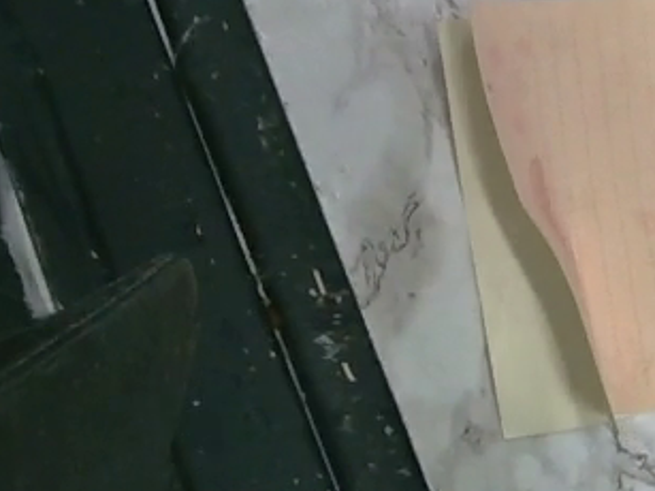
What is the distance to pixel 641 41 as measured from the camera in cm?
27.3

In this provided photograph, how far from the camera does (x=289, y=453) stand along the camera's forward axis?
0.28 meters

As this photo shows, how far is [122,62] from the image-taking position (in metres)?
0.30

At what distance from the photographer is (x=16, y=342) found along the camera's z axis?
0.11 m

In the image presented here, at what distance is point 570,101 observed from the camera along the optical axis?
27.5 centimetres

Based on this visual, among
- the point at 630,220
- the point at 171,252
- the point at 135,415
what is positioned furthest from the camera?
the point at 171,252

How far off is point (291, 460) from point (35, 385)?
0.621 feet

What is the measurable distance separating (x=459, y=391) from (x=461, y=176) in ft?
0.23

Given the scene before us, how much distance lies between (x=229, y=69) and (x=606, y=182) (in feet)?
0.45

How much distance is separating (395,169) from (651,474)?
0.13 metres

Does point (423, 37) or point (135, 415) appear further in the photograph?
point (423, 37)

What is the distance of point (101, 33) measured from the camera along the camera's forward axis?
0.30 m

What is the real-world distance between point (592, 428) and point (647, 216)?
7.2 cm

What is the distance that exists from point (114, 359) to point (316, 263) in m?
0.17

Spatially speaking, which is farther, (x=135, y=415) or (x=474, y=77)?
(x=474, y=77)

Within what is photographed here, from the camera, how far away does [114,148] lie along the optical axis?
0.29 metres

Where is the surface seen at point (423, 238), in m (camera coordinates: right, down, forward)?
(0.032, -0.003, 0.280)

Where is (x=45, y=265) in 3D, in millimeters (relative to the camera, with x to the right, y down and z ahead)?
(-90, 6, 293)

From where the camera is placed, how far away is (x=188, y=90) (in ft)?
0.98

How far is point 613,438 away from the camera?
269mm

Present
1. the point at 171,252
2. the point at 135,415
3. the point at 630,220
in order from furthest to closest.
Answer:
the point at 171,252 > the point at 630,220 > the point at 135,415

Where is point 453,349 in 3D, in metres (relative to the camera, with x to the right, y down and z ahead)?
(0.042, 0.034, 0.277)

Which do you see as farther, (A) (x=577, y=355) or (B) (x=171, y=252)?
(B) (x=171, y=252)
